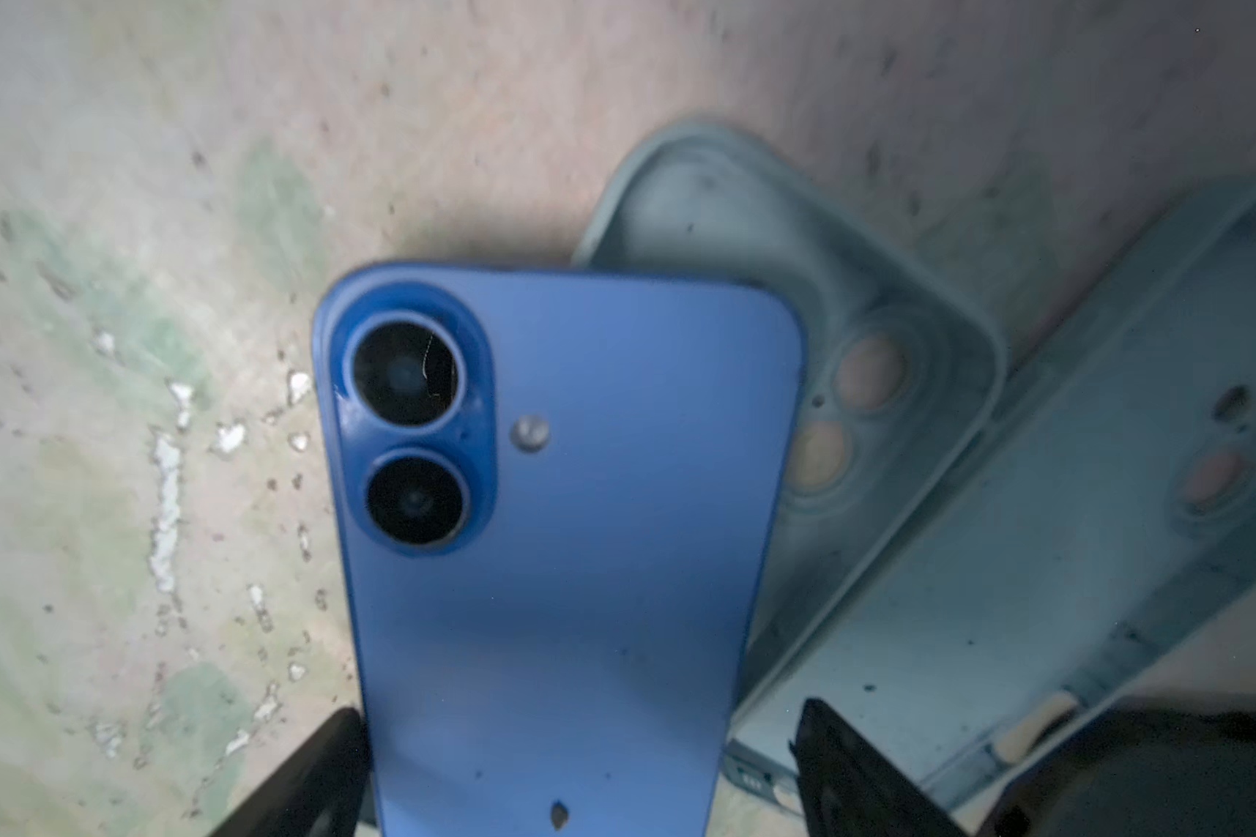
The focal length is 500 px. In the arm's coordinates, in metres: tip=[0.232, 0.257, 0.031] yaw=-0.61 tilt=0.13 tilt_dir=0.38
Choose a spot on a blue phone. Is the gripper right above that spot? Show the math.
Blue phone: at (557, 419)
Going straight down, the gripper lands at: (566, 731)
Error right in the picture: about -0.001 m
Error up in the picture: about 0.059 m
Picture right, in the arm's axes = (cos(yaw), sin(yaw)) = (cos(-0.61), sin(-0.61)) = (0.820, -0.573)
Picture up, in the arm's axes = (-sin(yaw), cos(yaw)) = (0.573, 0.820)
Move = error right * picture right + error up * picture up = -0.001 * (0.820, -0.573) + 0.059 * (0.573, 0.820) = (0.033, 0.049) m
Goal = tip + move = (0.232, 0.257) + (0.033, 0.049) = (0.265, 0.306) m
Length of the move = sqrt(0.033^2 + 0.049^2) = 0.059 m
Lined up (within 0.02 m)? 0.059 >= 0.02, so no
